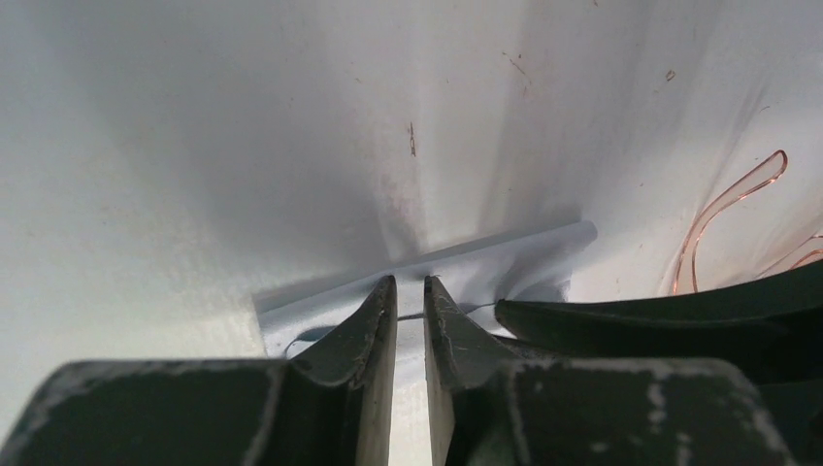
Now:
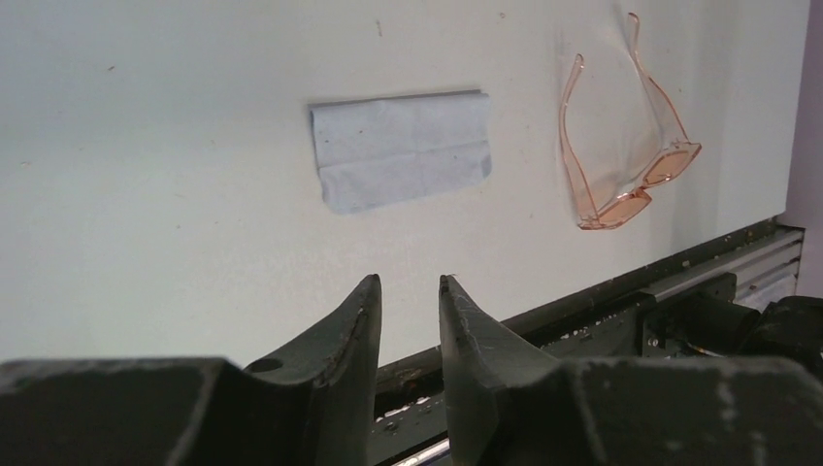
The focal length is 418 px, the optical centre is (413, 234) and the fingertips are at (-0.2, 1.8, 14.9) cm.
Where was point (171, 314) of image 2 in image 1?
out of view
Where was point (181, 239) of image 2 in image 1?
out of view
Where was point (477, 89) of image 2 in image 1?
[575, 216]
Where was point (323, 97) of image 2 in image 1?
[294, 284]
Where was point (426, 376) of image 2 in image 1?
out of view
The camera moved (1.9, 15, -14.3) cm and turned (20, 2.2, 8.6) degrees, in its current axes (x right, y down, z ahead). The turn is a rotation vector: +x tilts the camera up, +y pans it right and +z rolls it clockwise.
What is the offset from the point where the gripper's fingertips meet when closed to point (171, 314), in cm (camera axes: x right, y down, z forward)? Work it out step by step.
Match in image 1: out of view, so can't triangulate
Estimated depth ~ 24.0 cm
Right of the camera = (x - centre x) * depth / focal length = (171 - 413) * 24.0 / 418 = -13.9 cm
Down from the camera = (y - centre y) * depth / focal length = (314 - 234) * 24.0 / 418 = 4.6 cm
Offset = (right, down, depth) - fingertips = (-13.9, 4.6, 24.0) - (-0.2, 1.8, 14.9) = (-13.7, 2.8, 9.1) cm
Between the fingers? no
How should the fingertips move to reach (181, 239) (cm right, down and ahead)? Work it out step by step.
Match in image 1: out of view, so can't triangulate
Estimated depth ~ 23.6 cm
Right of the camera = (x - centre x) * depth / focal length = (181 - 413) * 23.6 / 418 = -13.1 cm
Down from the camera = (y - centre y) * depth / focal length = (239 - 234) * 23.6 / 418 = 0.3 cm
Offset = (right, down, depth) - fingertips = (-13.1, 0.3, 23.6) - (-0.2, 1.8, 14.9) = (-12.9, -1.5, 8.7) cm
Between the fingers? no
